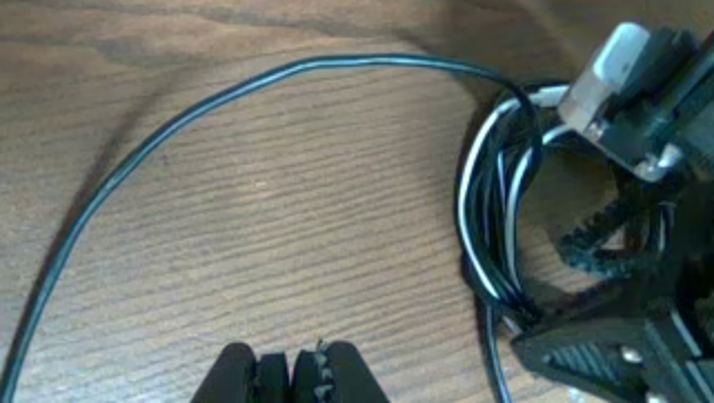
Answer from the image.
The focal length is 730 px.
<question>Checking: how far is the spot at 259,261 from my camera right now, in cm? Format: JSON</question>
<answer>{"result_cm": 28.1}</answer>
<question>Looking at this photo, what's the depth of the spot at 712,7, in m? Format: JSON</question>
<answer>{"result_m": 0.442}</answer>
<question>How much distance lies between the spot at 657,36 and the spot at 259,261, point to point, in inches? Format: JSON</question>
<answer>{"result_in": 6.4}</answer>
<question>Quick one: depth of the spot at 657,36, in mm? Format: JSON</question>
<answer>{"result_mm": 243}</answer>
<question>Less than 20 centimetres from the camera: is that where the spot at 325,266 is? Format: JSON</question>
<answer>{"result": false}</answer>
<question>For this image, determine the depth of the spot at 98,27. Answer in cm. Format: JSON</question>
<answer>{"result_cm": 26.2}</answer>
